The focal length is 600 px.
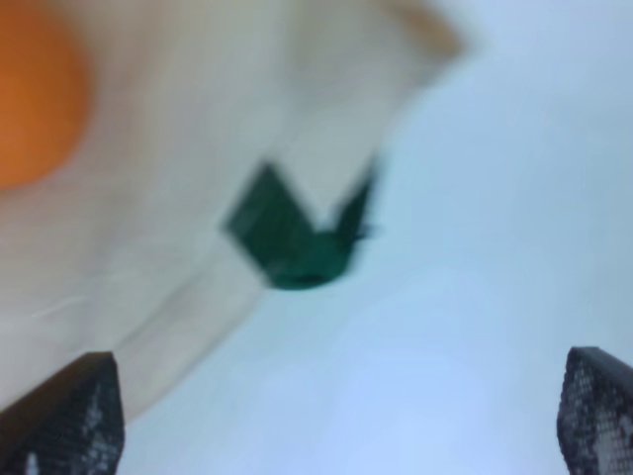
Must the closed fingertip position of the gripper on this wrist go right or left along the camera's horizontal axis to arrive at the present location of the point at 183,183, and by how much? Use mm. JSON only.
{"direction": "left", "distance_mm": 65}

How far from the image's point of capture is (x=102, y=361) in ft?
0.353

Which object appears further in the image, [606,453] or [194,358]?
[194,358]

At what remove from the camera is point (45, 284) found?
27.6cm

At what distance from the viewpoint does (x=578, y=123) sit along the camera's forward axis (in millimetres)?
286

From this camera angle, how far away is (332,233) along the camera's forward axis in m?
0.294

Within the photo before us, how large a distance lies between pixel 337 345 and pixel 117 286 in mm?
110

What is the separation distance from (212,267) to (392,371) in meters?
0.103

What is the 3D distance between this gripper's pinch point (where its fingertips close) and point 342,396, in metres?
0.191

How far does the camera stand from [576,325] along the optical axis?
29.7 centimetres

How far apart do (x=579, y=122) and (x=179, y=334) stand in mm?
216

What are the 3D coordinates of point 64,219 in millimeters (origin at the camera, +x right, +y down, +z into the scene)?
(-113, -9, 270)

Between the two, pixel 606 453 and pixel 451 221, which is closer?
pixel 606 453

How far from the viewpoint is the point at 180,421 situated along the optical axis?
0.309 meters

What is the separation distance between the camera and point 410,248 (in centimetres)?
29.5

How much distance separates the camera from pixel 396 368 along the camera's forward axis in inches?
11.89

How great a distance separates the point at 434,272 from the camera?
11.65 inches

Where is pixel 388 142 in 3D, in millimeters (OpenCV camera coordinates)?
(33, -46, 289)

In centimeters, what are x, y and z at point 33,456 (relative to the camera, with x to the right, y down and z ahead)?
(-3.8, 2.9, 8.1)

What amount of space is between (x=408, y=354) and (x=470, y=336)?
31 millimetres

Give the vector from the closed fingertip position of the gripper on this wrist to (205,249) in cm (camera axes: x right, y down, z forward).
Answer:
(-5.7, -2.4, 16.9)

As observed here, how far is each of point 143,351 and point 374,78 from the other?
0.560 feet

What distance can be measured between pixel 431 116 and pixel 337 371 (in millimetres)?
134

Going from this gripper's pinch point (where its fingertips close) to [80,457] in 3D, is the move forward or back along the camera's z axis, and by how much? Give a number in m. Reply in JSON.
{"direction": "back", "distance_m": 0.023}
